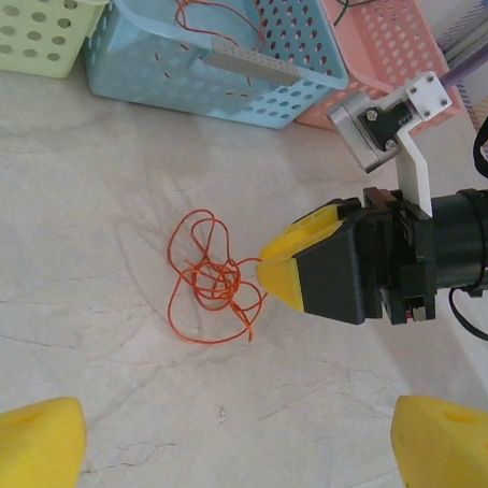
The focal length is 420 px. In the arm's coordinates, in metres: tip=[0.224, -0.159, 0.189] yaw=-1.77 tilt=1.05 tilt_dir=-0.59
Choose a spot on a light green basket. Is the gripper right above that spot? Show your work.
Light green basket: pixel (27, 37)
Spot straight below the gripper: (56, 454)
Gap right in the picture ≈ -0.070 m
Gap up in the picture ≈ 0.229 m
Picture right, in the arm's axes = (cos(yaw), sin(yaw)) = (cos(-1.77), sin(-1.77)) = (-0.198, -0.980)
Picture up, in the arm's axes = (-sin(yaw), cos(yaw)) = (0.980, -0.198)
Move = gap right · picture right + gap up · picture up = -0.070 · (-0.198, -0.980) + 0.229 · (0.980, -0.198) = (0.238, 0.023) m
New position = tip + move = (0.224, -0.159) + (0.238, 0.023) = (0.462, -0.136) m
Distance to move = √(0.238² + 0.023²) = 0.239 m
Lined up (within 0.02 m)? 0.239 ≥ 0.02, so no
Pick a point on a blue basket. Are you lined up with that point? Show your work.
Blue basket: pixel (144, 59)
Spot straight below the gripper: (56, 454)
Gap right in the picture ≈ 0.000 m
Gap up in the picture ≈ 0.240 m
Picture right, in the arm's axes = (cos(yaw), sin(yaw)) = (cos(-1.77), sin(-1.77)) = (-0.198, -0.980)
Picture up, in the arm's axes = (-sin(yaw), cos(yaw)) = (0.980, -0.198)
Move = gap right · picture right + gap up · picture up = 0.000 · (-0.198, -0.980) + 0.240 · (0.980, -0.198) = (0.235, -0.048) m
New position = tip + move = (0.224, -0.159) + (0.235, -0.048) = (0.459, -0.207) m
Distance to move = √(0.235² + (-0.048)²) = 0.240 m
Lined up (within 0.02 m)? 0.240 ≥ 0.02, so no
